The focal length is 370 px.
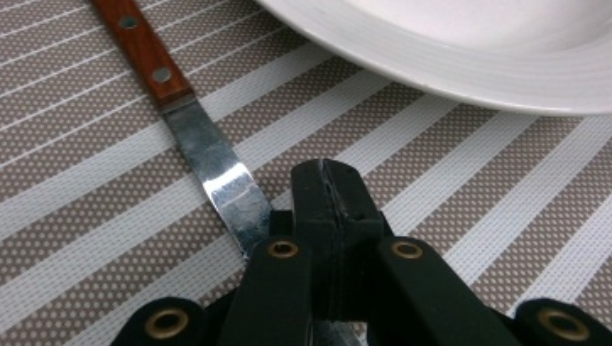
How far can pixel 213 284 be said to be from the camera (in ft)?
0.330

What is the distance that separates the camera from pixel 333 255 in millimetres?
77

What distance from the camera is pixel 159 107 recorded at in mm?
120

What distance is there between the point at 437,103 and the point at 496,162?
3.0 centimetres

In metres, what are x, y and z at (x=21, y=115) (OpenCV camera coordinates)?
(-0.093, -0.019, 0.114)

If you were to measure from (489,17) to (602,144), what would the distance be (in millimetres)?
66

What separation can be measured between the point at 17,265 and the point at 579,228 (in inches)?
6.71

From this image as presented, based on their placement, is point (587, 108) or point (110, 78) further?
point (110, 78)

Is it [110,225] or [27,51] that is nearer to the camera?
[110,225]

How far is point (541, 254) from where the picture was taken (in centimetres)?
11.9

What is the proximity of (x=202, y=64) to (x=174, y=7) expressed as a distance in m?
0.032

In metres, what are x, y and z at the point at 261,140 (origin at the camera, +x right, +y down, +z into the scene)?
(-0.015, -0.011, 0.122)

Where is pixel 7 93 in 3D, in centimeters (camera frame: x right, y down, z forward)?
(-10.0, -2.7, 11.7)

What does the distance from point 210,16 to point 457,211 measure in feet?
0.385

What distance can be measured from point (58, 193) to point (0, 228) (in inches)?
0.66

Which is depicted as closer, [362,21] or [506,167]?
[362,21]

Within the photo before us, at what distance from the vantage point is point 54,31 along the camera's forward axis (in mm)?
131

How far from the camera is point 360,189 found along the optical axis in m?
0.086

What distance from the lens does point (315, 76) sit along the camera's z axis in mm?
137

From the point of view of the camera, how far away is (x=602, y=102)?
0.334 feet

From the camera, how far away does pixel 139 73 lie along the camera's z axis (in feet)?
0.405
